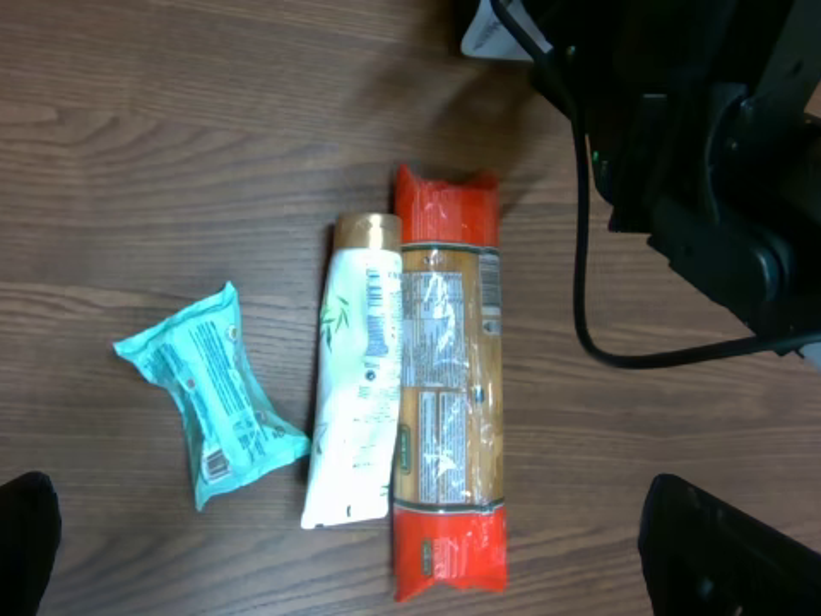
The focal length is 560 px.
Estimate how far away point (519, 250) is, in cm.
44.8
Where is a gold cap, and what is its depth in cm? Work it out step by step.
Position in the image: (363, 230)
Opposite edges: (334, 232), (399, 232)
Apparent size = 399 - 334 = 65 px
Actual size ~ 4.5 cm
Depth = focal length * actual size / apparent size = 560 * 4.5 / 65 = 38.8 cm
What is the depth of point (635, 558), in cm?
8.8
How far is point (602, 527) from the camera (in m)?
0.440
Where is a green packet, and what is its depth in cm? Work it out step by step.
Position in the image: (189, 356)
Opposite edges: (173, 316), (257, 479)
Apparent size = sqrt((257 - 173)**2 + (479 - 316)**2) = 183 px
Actual size ~ 12.0 cm
Depth = focal length * actual size / apparent size = 560 * 12.0 / 183 = 36.7 cm
